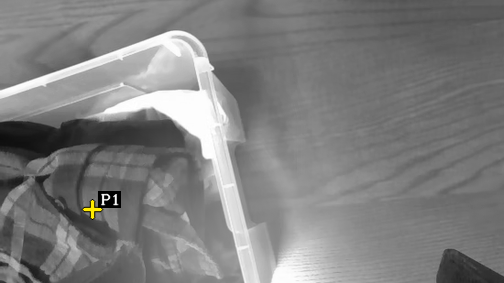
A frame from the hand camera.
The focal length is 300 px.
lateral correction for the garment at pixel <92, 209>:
Left.
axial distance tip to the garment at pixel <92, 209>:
12.3 cm.
